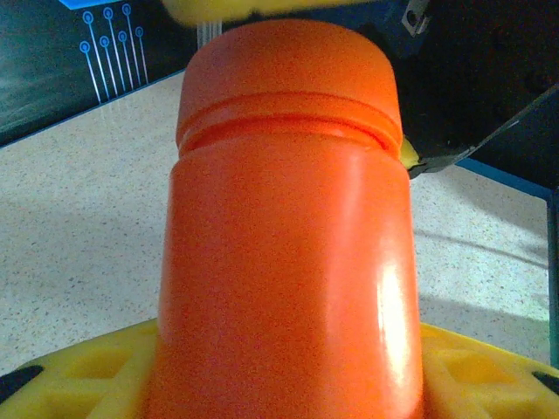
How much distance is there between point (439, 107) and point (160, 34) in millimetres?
663

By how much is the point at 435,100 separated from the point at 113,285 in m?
0.332

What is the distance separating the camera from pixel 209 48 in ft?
0.211

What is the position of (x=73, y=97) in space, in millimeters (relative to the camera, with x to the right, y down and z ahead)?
(-336, -183, 550)

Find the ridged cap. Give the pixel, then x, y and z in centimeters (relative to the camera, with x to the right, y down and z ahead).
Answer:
(287, 78), at (0.1, -2.2, 5.6)

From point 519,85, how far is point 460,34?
2.6 centimetres

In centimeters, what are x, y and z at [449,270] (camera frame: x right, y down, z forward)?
(20.4, 7.4, 40.6)

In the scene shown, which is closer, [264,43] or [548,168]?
[264,43]

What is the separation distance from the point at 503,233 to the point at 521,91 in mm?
449

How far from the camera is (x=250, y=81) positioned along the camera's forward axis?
0.057 m

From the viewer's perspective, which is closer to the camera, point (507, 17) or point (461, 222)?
point (507, 17)

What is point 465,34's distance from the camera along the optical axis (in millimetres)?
104

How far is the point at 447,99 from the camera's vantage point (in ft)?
0.406

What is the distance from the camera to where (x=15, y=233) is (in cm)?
37.0

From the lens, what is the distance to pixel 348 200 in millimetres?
54

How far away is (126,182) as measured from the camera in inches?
17.67

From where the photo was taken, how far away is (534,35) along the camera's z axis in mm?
84

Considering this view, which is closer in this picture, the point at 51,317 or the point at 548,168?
the point at 51,317
